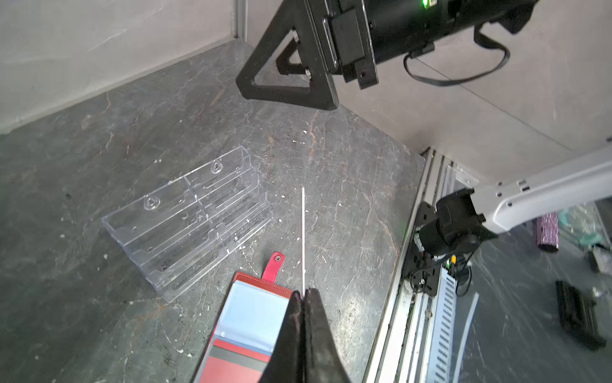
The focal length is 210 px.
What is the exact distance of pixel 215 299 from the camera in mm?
324

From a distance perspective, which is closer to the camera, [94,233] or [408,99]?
[94,233]

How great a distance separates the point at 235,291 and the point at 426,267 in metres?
0.361

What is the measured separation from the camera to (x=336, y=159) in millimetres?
536

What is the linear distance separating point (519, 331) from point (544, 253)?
24.9 centimetres

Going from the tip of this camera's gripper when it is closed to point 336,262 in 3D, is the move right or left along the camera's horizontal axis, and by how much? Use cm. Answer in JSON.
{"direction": "right", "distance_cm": 5.9}

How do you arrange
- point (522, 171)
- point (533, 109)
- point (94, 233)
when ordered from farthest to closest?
point (522, 171), point (533, 109), point (94, 233)

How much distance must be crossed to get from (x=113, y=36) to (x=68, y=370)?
21.66 inches

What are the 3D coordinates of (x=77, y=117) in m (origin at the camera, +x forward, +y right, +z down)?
(0.416, -0.443, -0.116)

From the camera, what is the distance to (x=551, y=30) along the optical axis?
1.338ft

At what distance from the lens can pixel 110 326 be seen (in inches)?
10.96

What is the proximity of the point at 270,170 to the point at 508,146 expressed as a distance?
617mm

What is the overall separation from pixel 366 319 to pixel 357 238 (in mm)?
133

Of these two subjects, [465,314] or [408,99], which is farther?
[408,99]

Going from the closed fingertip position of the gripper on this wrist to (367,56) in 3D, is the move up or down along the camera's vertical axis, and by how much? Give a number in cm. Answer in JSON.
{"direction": "up", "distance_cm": 12.7}

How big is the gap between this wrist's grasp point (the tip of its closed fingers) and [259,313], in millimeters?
272

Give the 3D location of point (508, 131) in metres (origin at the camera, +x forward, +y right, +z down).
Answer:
(0.537, 0.511, -0.117)

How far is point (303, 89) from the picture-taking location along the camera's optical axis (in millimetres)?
151

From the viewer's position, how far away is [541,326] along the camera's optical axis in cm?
43.5

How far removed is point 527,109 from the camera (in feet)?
1.620

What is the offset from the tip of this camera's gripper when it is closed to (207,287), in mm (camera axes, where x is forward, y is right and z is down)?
(235, -149, 101)

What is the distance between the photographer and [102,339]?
270mm

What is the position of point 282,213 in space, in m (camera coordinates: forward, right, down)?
(0.423, -0.044, 0.058)

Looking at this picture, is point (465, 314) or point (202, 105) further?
point (202, 105)

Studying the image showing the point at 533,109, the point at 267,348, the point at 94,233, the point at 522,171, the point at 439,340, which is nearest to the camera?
the point at 267,348

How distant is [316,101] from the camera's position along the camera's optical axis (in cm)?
14.7

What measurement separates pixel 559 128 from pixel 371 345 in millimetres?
608
